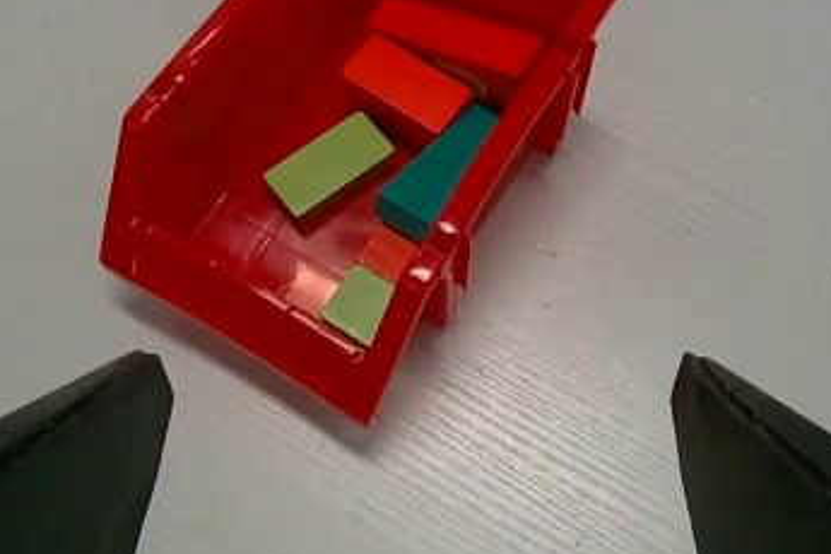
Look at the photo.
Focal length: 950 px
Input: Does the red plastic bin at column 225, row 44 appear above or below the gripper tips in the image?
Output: Above.
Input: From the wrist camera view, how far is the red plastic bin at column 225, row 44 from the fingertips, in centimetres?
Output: Roughly 22.5 centimetres.
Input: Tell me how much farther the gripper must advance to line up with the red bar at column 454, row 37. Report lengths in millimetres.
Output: Roughly 234 millimetres.
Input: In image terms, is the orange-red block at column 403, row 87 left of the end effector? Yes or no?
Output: Yes.
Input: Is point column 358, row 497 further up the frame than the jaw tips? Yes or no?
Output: No.
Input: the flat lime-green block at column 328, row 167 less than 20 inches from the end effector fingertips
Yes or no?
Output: Yes.
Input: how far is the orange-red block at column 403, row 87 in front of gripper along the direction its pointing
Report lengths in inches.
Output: Roughly 8.6 inches.
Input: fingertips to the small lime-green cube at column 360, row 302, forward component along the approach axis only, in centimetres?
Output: Roughly 13.0 centimetres.
